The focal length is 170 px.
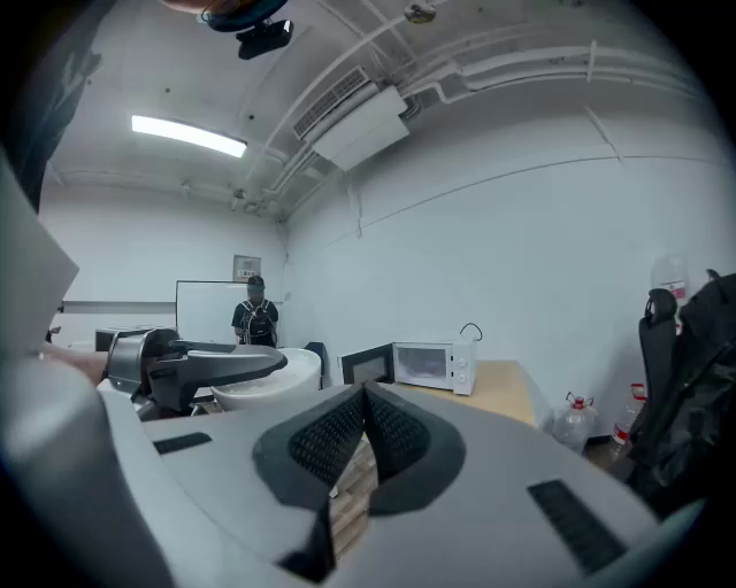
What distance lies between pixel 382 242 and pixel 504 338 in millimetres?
1295

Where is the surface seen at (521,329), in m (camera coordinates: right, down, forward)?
(1.023, 0.237, 0.912)

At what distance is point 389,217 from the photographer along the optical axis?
1599 millimetres

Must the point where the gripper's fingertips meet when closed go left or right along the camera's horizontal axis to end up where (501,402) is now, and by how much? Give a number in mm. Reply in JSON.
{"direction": "right", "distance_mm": 531}

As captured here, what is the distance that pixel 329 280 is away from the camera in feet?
6.809

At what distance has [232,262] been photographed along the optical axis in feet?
7.165

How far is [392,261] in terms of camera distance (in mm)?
1555

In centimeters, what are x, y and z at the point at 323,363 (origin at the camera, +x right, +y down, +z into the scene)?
(-53.2, 86.7, 201.6)

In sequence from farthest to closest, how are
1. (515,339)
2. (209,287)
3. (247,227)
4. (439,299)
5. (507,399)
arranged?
1. (247,227)
2. (209,287)
3. (439,299)
4. (515,339)
5. (507,399)

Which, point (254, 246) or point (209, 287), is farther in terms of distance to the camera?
point (254, 246)

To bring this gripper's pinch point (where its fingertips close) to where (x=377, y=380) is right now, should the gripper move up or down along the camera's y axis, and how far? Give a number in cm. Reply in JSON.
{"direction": "down", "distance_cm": 38.3}

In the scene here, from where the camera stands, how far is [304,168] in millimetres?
1841

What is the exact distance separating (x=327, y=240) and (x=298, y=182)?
1.075m

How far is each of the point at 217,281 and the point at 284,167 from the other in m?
1.755

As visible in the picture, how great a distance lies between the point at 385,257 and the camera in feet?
5.248

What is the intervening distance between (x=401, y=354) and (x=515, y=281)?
905 mm

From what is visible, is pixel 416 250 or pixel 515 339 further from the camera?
pixel 416 250

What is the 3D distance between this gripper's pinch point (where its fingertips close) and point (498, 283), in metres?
1.299

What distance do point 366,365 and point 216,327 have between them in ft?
7.544

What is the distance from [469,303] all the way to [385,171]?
157.4 cm

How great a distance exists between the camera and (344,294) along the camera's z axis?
1905 millimetres

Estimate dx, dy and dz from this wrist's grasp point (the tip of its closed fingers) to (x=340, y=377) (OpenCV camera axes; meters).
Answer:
(-0.101, 0.298, 0.570)

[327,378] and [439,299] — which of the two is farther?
[327,378]

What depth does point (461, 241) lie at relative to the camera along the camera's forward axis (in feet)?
3.903

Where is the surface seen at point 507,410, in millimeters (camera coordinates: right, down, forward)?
(501, 419, 444)

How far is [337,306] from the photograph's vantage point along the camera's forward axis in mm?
1967

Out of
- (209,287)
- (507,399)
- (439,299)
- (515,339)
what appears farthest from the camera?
(209,287)
